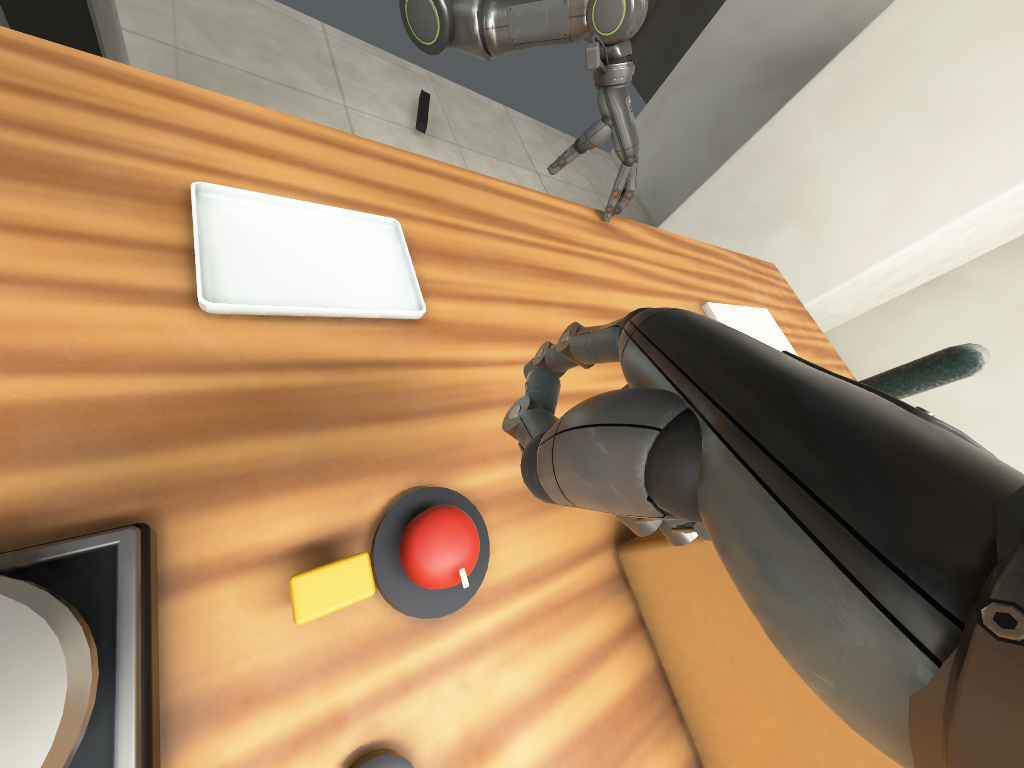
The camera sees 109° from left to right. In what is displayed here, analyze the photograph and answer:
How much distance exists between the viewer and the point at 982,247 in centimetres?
144.6

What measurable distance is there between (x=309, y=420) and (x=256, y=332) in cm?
8.5

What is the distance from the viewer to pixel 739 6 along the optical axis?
2.486m

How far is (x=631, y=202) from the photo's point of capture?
3115mm

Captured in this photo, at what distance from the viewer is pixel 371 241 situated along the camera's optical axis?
396 mm

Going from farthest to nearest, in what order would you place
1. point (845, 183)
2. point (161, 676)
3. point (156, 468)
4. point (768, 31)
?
point (768, 31)
point (845, 183)
point (156, 468)
point (161, 676)

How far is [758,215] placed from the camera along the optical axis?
1.487 m

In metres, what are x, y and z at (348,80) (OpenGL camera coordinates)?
(-0.826, 1.533, -1.857)

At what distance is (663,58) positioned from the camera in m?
4.960

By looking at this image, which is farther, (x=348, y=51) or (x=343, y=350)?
(x=348, y=51)

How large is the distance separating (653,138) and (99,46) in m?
3.397

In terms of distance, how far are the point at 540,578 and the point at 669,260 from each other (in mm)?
740

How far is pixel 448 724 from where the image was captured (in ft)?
0.797

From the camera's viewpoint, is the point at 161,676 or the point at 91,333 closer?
the point at 161,676

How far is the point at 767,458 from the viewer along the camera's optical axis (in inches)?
2.46

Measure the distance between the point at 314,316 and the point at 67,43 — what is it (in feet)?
2.495

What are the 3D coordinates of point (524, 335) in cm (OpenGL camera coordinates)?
(1.6, 6.0, -45.7)

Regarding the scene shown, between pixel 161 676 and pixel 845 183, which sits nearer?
pixel 161 676

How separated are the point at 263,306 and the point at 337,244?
0.372 feet

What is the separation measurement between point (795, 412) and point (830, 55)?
3.357 metres

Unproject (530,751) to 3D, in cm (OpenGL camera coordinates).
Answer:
(1.3, -25.9, -25.9)

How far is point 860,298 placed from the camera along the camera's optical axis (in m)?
1.545

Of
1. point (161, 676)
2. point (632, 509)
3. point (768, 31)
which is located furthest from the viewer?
point (768, 31)
